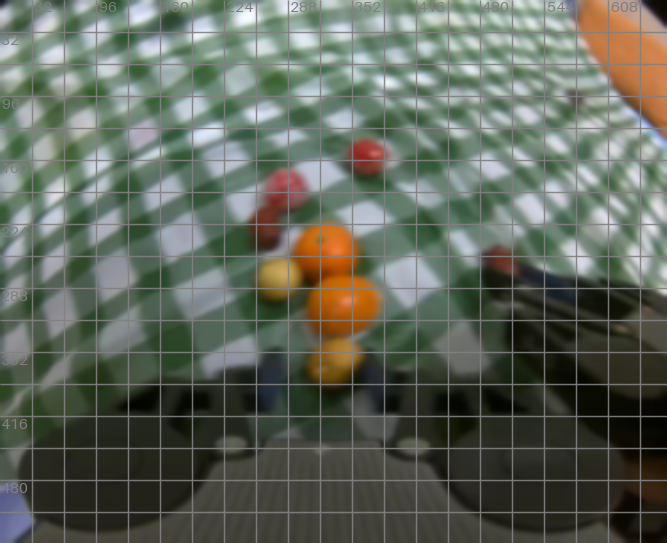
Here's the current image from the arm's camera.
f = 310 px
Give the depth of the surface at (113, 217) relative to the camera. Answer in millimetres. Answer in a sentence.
I'd say 218mm.
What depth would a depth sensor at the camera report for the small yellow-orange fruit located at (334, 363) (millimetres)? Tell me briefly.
Somewhere near 146mm.
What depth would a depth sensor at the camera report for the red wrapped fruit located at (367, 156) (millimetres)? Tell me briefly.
Maybe 231mm.
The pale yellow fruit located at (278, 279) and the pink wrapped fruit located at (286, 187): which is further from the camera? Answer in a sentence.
That's the pink wrapped fruit.
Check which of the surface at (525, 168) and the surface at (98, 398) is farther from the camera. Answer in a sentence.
It would be the surface at (525, 168).
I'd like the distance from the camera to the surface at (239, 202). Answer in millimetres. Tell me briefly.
Roughly 223mm from the viewpoint.
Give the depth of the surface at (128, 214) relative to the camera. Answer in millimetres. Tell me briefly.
Approximately 219mm.
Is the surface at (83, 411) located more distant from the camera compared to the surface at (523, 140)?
No
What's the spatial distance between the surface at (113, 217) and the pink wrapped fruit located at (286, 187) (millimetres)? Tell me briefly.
About 155mm apart.
